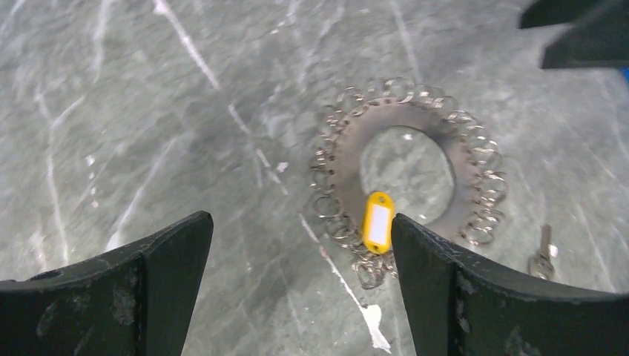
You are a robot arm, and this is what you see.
Distance to the spot at pixel (x=607, y=155) exceeds distance to the spot at pixel (x=113, y=225) by how much? Roughly is fine. Reply in plain English.
Answer:
Measured from the camera, the spot at pixel (x=607, y=155) sits behind the spot at pixel (x=113, y=225) by 0.12 meters.
which is deeper the spot at pixel (x=219, y=149) or the spot at pixel (x=404, y=22)
Reply in plain English.
Answer:
Between the spot at pixel (x=219, y=149) and the spot at pixel (x=404, y=22), the greater distance from the camera belongs to the spot at pixel (x=404, y=22).
Camera distance of the spot at pixel (x=121, y=178)? Roughly is fine. Reply in plain English.
Answer:
Looking through the camera, the spot at pixel (x=121, y=178) is about 0.21 meters away.
Give me the range from the camera to the spot at pixel (x=515, y=36). Roughly is fine. Reply in plain English.
Answer:
Relative to the camera, the spot at pixel (x=515, y=36) sits at a depth of 0.34 meters.
